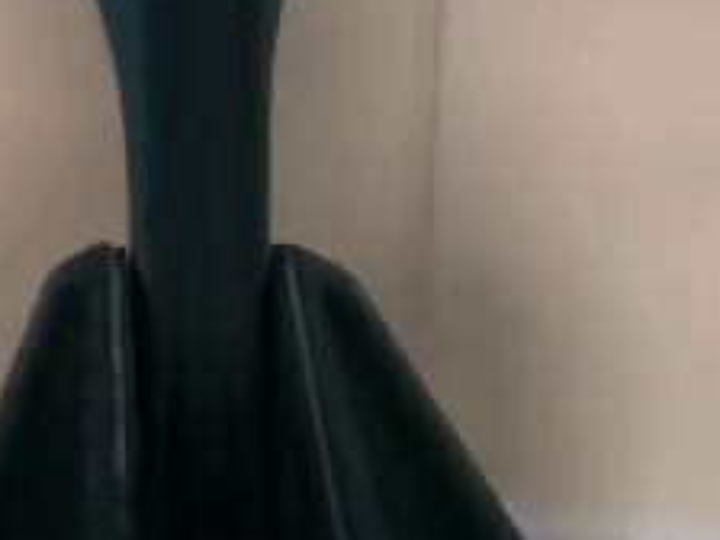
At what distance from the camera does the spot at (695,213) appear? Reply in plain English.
From the viewpoint of this photo, the spot at (695,213) is 21.3 cm away.
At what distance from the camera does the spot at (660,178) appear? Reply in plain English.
From the viewpoint of this photo, the spot at (660,178) is 21.5 cm away.
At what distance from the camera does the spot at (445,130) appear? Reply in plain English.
From the viewpoint of this photo, the spot at (445,130) is 21.7 cm away.
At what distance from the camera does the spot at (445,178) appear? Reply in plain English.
From the viewpoint of this photo, the spot at (445,178) is 21.3 cm away.
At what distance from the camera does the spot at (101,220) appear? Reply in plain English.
From the viewpoint of this photo, the spot at (101,220) is 20.9 cm away.
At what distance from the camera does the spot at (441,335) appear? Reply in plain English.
From the viewpoint of this photo, the spot at (441,335) is 20.3 cm away.
